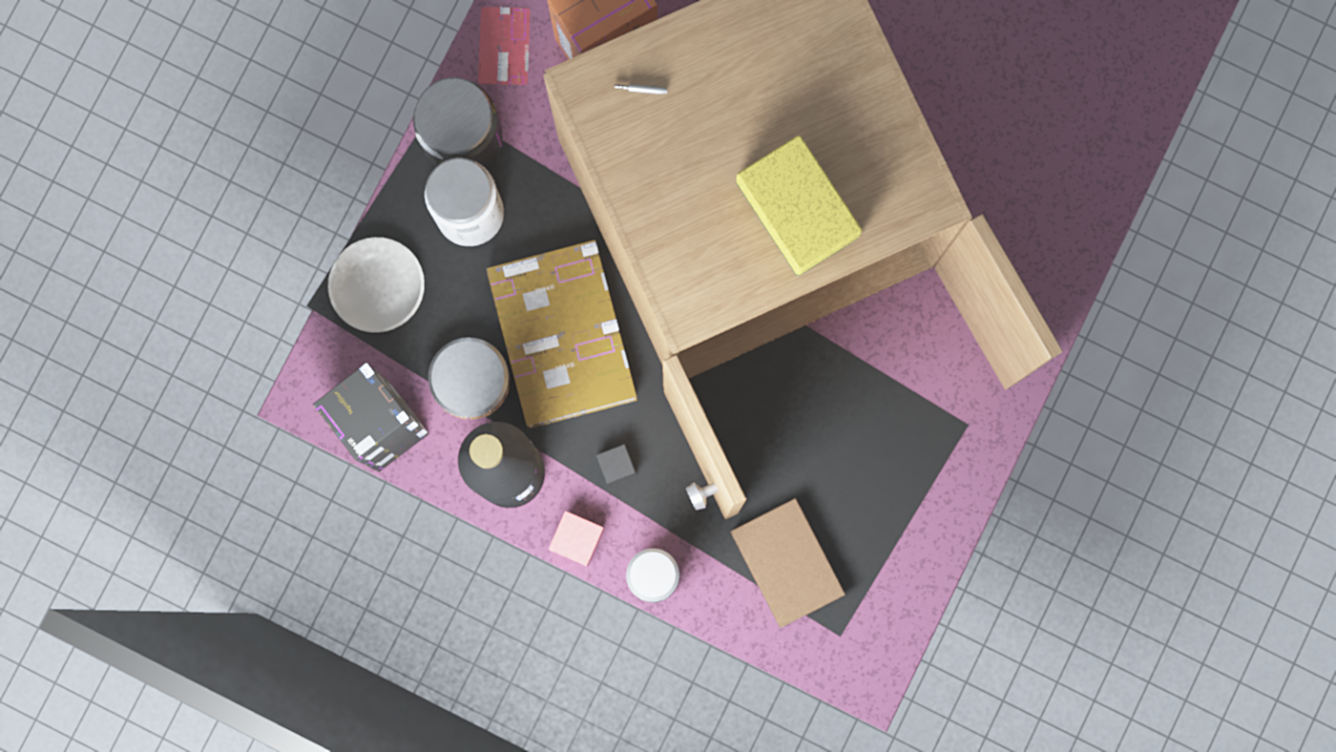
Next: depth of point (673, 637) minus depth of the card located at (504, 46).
Point (673, 637) is farther by 55cm.

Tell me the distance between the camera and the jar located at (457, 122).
That's 225cm.

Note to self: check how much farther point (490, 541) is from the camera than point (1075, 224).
By about 59cm.

